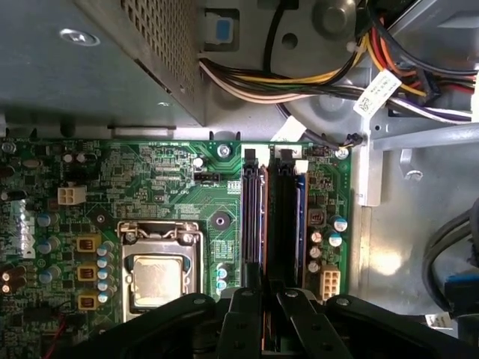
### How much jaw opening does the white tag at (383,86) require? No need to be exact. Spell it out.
twelve millimetres

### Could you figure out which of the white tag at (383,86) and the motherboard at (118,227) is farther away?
the motherboard

